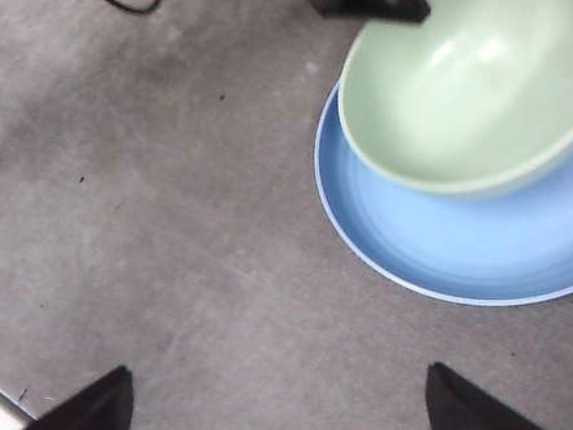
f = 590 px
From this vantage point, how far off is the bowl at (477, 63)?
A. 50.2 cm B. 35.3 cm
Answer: B
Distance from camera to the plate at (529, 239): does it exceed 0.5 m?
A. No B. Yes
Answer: A
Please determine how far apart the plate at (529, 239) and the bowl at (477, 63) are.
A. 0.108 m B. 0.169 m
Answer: A
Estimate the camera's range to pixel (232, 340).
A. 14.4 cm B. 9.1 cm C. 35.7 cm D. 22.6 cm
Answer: C
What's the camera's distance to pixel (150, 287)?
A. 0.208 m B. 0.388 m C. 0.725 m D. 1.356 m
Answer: B
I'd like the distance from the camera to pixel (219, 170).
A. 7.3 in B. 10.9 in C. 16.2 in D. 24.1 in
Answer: C
